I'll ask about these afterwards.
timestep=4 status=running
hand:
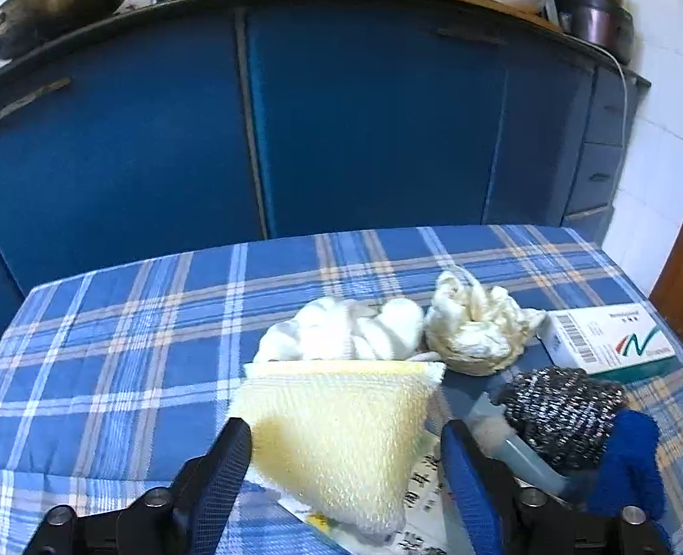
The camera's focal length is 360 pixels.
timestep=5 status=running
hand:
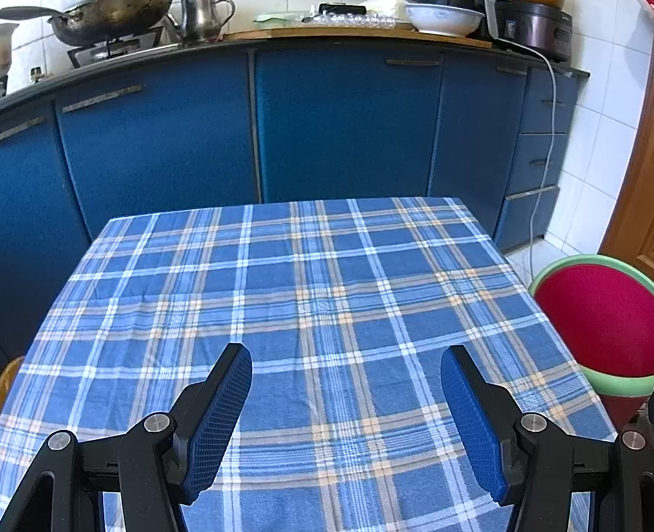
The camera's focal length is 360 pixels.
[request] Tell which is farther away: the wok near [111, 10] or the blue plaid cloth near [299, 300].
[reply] the wok
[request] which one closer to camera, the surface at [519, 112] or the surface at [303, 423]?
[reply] The surface at [303, 423], it seems.
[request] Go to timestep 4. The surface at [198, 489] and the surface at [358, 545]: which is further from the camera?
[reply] It would be the surface at [358, 545].
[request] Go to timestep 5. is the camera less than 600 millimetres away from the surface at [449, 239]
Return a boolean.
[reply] true
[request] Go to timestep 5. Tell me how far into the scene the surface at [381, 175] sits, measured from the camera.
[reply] That's 867 millimetres.
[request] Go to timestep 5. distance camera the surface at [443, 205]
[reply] Roughly 525 millimetres from the viewpoint.
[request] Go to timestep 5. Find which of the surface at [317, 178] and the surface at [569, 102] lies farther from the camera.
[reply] The farther one is the surface at [569, 102].
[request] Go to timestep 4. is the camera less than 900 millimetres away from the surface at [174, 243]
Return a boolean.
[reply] true
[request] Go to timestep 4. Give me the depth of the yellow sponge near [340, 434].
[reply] 110 millimetres.
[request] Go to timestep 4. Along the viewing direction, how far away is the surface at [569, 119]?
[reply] 704 millimetres or so.
